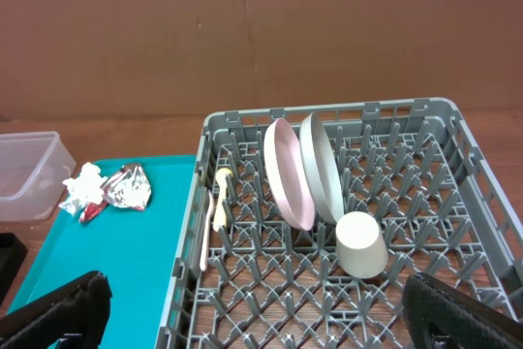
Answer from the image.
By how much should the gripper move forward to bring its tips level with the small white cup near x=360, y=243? 268mm
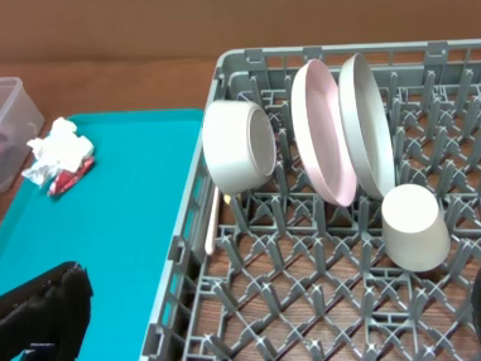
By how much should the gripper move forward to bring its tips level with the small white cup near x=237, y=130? 340mm
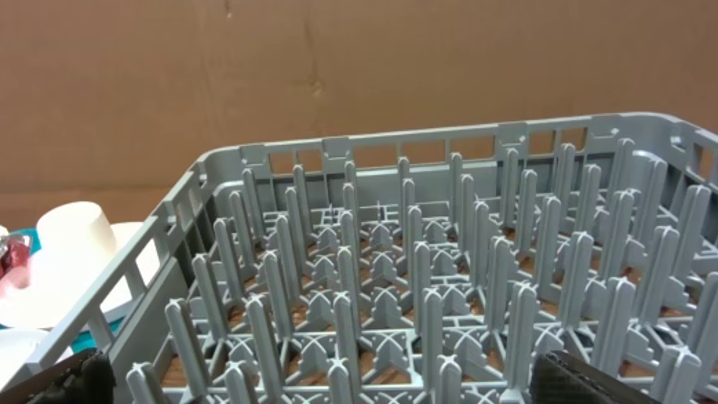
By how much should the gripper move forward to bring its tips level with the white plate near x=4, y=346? 219mm
